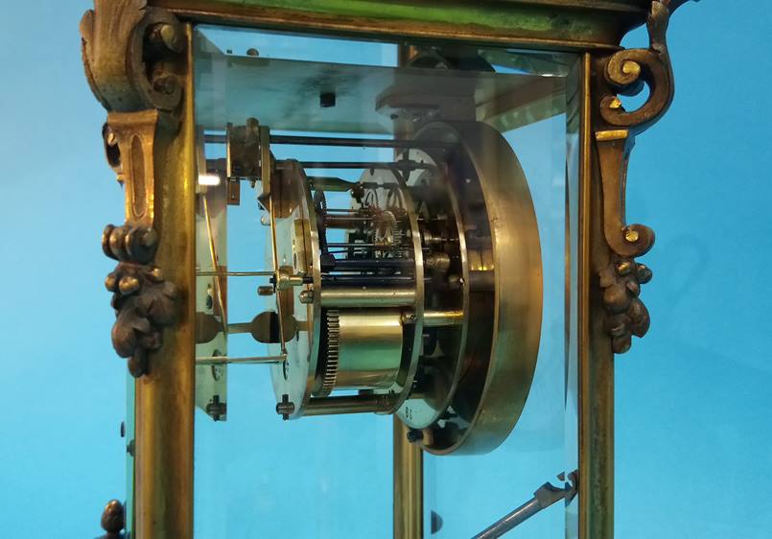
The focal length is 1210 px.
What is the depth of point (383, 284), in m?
0.403
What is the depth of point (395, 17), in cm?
36.1
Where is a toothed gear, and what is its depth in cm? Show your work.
Location: (331, 351)
Endpoints: (328, 394), (335, 309)
Apparent span = √((335 − 328)² + (394 − 309)²) = 85 px
Physical span ≈ 2.8 cm
Depth = focal length × physical span ÷ apparent span = 1210 × 2.8 ÷ 85 = 39.9 cm
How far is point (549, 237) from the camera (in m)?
0.398
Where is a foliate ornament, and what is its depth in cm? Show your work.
Location: (136, 293)
Endpoints: (130, 226), (144, 372)
Apparent span = √((144 − 130)² + (372 − 226)²) = 147 px
Physical span ≈ 4.2 cm
Depth = focal length × physical span ÷ apparent span = 1210 × 4.2 ÷ 147 = 34.6 cm
